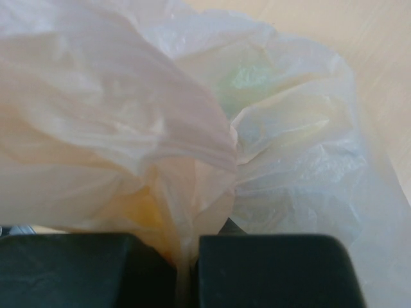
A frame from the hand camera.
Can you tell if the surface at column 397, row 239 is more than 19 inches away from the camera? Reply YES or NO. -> NO
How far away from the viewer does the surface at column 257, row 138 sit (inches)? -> about 10.4 inches
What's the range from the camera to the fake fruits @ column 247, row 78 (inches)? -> about 10.9 inches
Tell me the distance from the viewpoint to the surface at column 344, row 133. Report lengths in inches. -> about 9.7 inches
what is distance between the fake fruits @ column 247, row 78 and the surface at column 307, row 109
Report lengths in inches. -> about 2.8 inches
